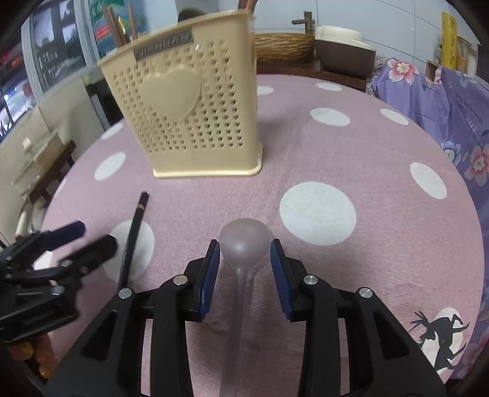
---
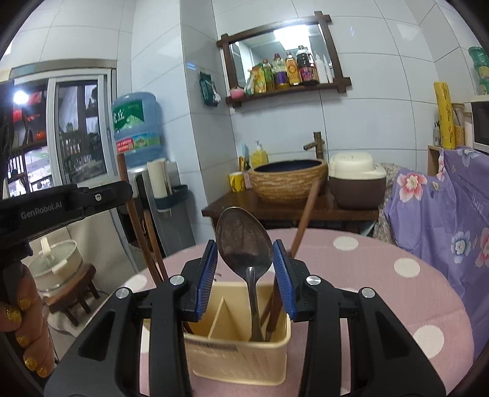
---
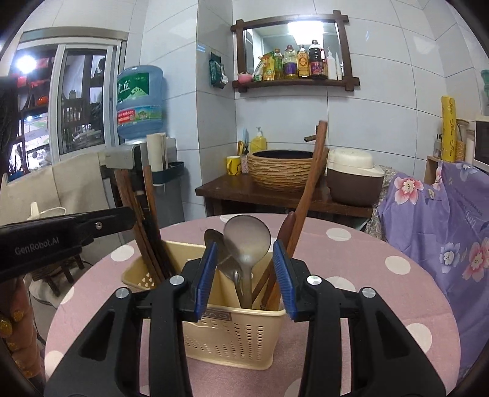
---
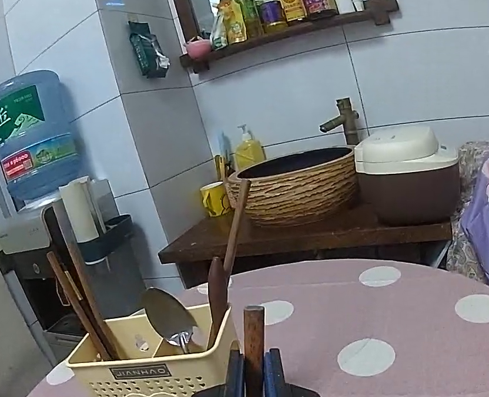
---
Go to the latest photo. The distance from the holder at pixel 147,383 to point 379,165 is sixty-two centimetres.
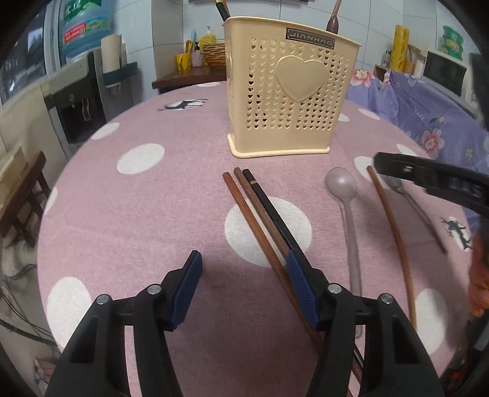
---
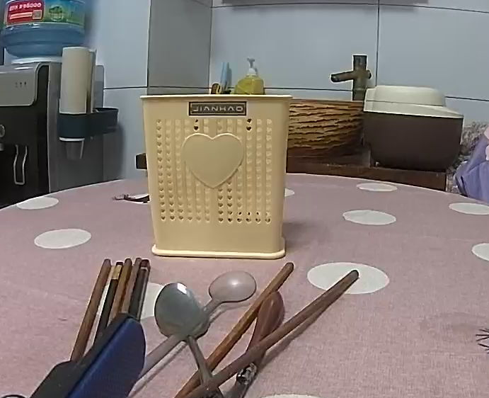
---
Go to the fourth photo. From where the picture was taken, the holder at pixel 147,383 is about twenty-four centimetres away.
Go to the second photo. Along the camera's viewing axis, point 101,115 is eighty-one centimetres out.
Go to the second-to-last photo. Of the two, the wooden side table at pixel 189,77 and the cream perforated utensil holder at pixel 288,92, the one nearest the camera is the cream perforated utensil holder.
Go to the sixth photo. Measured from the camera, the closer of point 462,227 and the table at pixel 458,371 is the table at pixel 458,371.
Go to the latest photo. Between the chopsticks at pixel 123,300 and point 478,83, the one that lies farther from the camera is point 478,83.
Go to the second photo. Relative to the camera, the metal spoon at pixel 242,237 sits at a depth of twelve centimetres.
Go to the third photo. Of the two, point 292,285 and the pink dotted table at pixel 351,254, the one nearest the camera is point 292,285.
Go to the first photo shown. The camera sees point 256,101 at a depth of fifteen centimetres.
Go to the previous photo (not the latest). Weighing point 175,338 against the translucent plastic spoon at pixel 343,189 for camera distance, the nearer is point 175,338.
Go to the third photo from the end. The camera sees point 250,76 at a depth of one hundred twenty-five centimetres.
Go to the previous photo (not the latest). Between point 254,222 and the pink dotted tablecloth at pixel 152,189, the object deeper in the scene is the pink dotted tablecloth at pixel 152,189.
